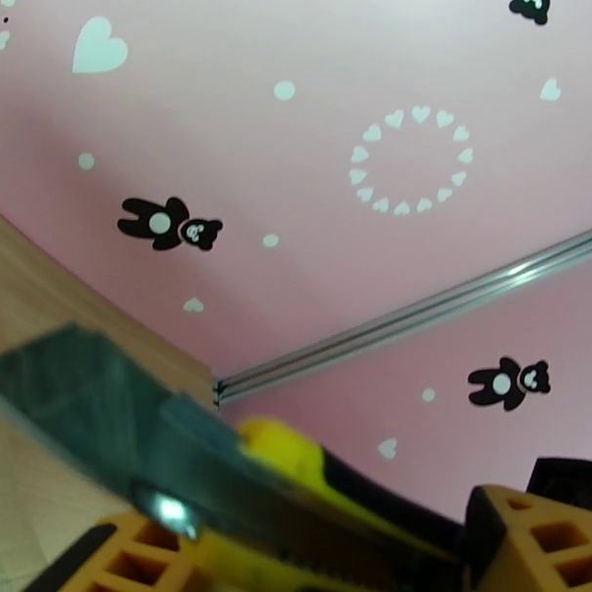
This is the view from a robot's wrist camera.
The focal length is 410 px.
(1) To stack the yellow utility knife near column 283, row 468 on top of the grey blade near column 69, row 388, which way across the picture must the yellow utility knife near column 283, row 468 be moved, left or right?
Solution: Left
(2) If the gripper is at the image centre, which way, right or left, must it move in the image to reach the grey blade near column 69, row 388?
Solution: Left
